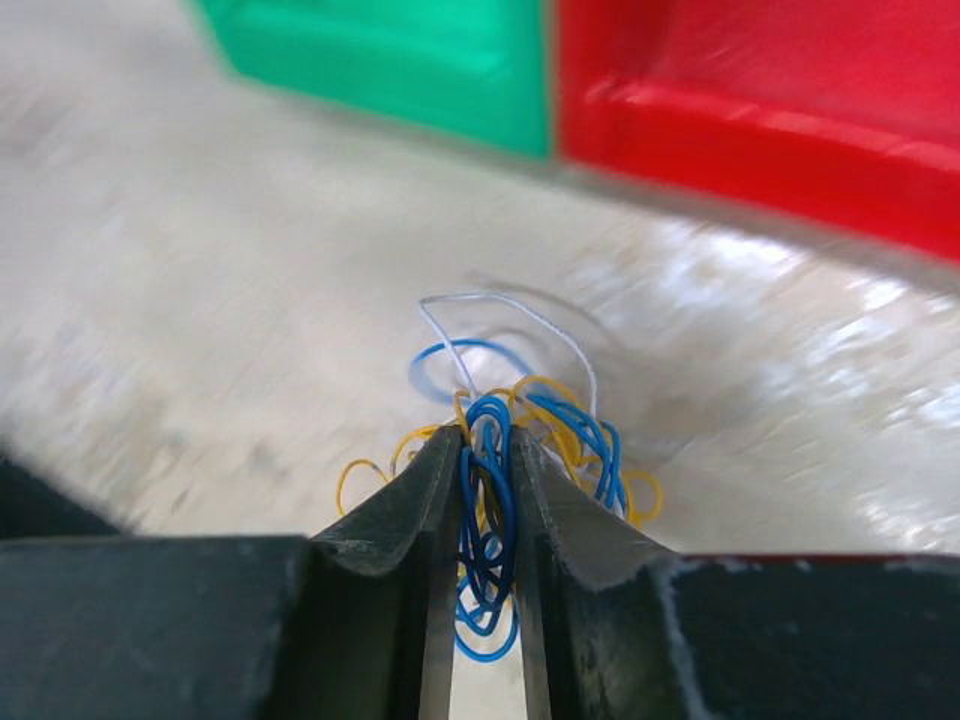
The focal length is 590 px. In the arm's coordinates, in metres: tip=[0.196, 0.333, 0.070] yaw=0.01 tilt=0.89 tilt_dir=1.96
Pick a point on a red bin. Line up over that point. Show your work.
Red bin: pixel (750, 105)
Spot straight below the gripper: (546, 416)
Gap right in the picture ≈ 0.060 m
Gap up in the picture ≈ 0.076 m
Picture right, in the arm's axes = (cos(yaw), sin(yaw)) = (cos(0.01), sin(0.01)) = (1.000, 0.010)
Picture up, in the arm's axes = (-sin(yaw), cos(yaw)) = (-0.010, 1.000)
Move = gap right * picture right + gap up * picture up = 0.060 * (1.000, 0.010) + 0.076 * (-0.010, 1.000) = (0.059, 0.077) m
New position = tip + move = (0.196, 0.333) + (0.059, 0.077) = (0.255, 0.410) m
Distance to move = sqrt(0.059^2 + 0.077^2) = 0.097 m
Lined up before moving (within 0.02 m)? 0.097 >= 0.02, so no
